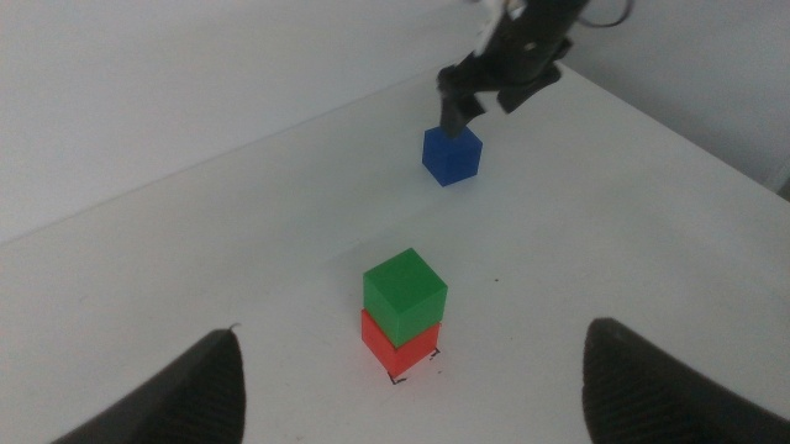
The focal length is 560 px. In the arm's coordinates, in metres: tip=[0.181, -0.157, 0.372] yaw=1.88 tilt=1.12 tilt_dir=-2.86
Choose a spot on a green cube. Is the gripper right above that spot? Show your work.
Green cube: pixel (404, 287)
Where the gripper would land: below the image
Error right in the image: about 0.013 m
Error up in the image: about 0.203 m
Image right, in the arm's axes = (cos(yaw), sin(yaw)) = (cos(1.88), sin(1.88)) = (-0.304, 0.953)
Image up, in the arm's axes = (-sin(yaw), cos(yaw)) = (-0.953, -0.304)
Move = error right * image right + error up * image up = 0.013 * (-0.304, 0.953) + 0.203 * (-0.953, -0.304) = (-0.197, -0.049) m
New position = tip + move = (0.181, -0.157) + (-0.197, -0.049) = (-0.016, -0.206) m
Distance to move = sqrt((-0.197)^2 + (-0.049)^2) = 0.203 m
Lined up (within 0.02 m)? 0.203 >= 0.02, so no
